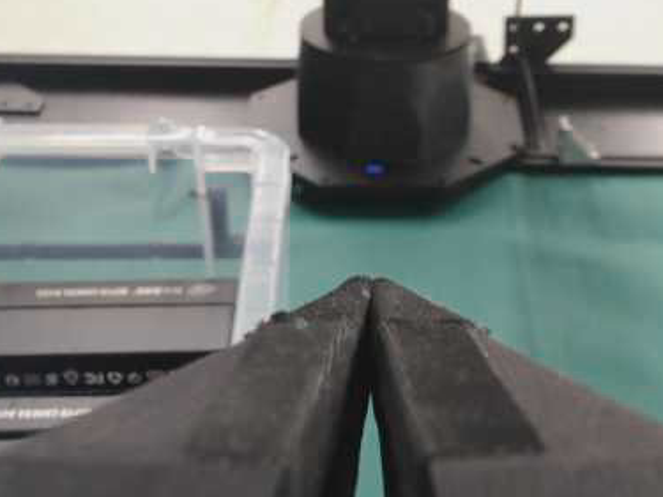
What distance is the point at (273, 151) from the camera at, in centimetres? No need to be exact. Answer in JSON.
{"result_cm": 47}

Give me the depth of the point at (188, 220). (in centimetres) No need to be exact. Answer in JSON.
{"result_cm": 51}

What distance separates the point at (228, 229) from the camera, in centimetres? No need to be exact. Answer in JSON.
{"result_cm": 51}

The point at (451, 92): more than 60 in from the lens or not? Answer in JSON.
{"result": false}

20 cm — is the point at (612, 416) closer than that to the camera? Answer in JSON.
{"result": true}

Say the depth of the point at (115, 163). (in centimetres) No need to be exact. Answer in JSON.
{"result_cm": 50}

